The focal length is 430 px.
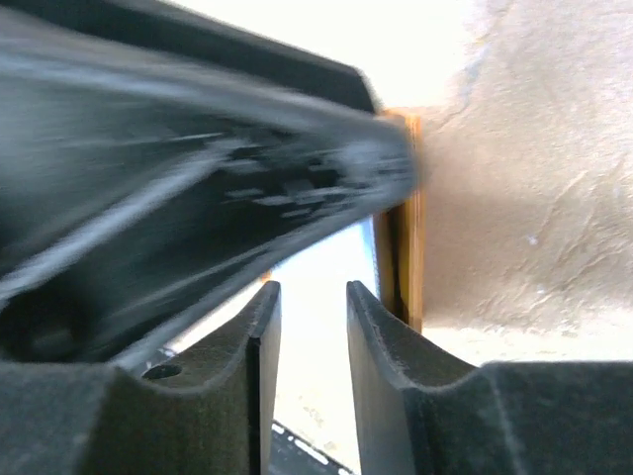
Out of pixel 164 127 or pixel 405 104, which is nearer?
pixel 164 127

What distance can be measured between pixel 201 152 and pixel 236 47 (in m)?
0.04

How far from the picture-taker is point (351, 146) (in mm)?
73

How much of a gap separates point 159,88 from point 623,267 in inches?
5.80

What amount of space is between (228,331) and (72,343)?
3.1 centimetres

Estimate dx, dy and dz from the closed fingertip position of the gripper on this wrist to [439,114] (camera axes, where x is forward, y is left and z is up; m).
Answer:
(0.014, -0.048, 0.065)

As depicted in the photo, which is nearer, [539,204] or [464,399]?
[464,399]

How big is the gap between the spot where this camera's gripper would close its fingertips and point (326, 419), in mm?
153

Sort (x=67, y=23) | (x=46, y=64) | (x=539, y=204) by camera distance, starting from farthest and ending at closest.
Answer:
(x=539, y=204), (x=67, y=23), (x=46, y=64)

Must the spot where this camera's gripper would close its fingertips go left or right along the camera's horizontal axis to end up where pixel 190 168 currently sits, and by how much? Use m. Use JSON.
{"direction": "left", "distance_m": 0.019}

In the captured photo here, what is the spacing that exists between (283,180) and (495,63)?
10.9 centimetres

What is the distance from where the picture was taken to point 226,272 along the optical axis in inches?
3.30

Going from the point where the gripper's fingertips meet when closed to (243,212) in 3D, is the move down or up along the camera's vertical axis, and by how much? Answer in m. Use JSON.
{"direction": "up", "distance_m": 0.022}

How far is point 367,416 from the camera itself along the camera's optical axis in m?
0.09

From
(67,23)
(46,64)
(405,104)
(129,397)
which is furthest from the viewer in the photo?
(405,104)

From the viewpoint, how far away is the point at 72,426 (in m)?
0.03

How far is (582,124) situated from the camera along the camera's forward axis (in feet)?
0.44

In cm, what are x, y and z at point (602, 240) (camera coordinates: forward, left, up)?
(14.0, -9.4, -0.1)

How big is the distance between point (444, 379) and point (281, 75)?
0.07 meters

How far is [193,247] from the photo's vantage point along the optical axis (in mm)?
80

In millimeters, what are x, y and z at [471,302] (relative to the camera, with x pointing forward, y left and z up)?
(178, -64, -27)

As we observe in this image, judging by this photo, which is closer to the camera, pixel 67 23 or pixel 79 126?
pixel 79 126

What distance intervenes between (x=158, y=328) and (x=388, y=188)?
5.3 centimetres

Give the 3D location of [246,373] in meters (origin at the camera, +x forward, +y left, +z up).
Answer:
(0.076, 0.012, -0.024)

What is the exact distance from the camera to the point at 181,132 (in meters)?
0.07

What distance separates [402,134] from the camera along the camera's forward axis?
0.08 m

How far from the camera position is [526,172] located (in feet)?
0.49
